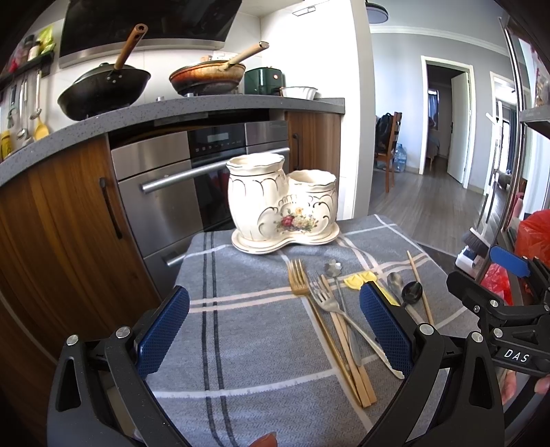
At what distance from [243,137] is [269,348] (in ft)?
1.88

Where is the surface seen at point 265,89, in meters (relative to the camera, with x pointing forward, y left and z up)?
(1.007, 0.052, 0.775)

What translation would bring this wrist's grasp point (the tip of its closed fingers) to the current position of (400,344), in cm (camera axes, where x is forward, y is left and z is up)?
(-6.9, -4.8, -1.0)

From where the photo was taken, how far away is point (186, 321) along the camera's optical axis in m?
0.23

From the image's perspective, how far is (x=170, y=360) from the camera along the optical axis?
0.18m

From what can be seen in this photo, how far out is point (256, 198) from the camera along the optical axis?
0.28m

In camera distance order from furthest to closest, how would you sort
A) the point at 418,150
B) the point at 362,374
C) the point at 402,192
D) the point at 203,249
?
the point at 418,150, the point at 402,192, the point at 203,249, the point at 362,374

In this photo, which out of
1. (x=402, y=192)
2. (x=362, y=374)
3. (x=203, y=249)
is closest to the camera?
(x=362, y=374)

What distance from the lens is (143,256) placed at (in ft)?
1.55

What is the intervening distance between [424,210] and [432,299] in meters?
1.82

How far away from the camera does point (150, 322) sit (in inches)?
2.78

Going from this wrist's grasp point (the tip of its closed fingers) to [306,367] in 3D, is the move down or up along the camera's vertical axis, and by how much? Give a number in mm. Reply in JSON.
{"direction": "down", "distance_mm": 104}

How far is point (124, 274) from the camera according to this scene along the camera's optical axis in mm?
437

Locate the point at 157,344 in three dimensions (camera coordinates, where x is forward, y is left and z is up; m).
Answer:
(0.067, 0.048, -0.048)

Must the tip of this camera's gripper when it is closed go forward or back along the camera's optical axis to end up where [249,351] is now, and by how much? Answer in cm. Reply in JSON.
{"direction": "forward", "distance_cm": 6.6}

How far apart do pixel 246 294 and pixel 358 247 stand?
0.21 m

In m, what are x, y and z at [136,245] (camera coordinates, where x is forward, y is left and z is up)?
(0.448, 0.348, -0.045)

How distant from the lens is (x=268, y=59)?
42.30 inches

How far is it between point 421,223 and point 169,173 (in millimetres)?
1730

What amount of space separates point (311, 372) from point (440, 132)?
5086 millimetres

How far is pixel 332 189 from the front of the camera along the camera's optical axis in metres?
0.31

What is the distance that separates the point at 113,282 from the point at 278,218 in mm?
460

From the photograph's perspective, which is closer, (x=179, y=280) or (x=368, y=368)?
(x=368, y=368)

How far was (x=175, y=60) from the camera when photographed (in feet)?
2.44

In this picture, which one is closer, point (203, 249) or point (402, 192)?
point (203, 249)

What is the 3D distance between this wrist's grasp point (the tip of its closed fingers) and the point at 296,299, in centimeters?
14.6

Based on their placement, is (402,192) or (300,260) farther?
(402,192)
